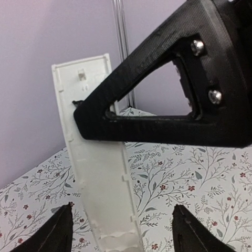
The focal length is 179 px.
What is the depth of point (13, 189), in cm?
48.0
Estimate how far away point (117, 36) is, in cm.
71.9
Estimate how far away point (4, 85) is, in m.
0.441
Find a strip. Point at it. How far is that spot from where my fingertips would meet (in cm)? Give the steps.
Where the fingertips would meet: pixel (122, 214), depth: about 9.4 cm
Strip: pixel (96, 173), depth: about 9.3 cm
Forward = object depth - fingertip depth = 9.3 - 9.4 = -0.1 cm
Right of the fingertips: about -1.4 cm
Down from the fingertips: about -2.5 cm
Straight-line distance = sqrt(forward^2 + right^2 + down^2) = sqrt((-0.1)^2 + (-1.4)^2 + (-2.5)^2) = 2.9 cm
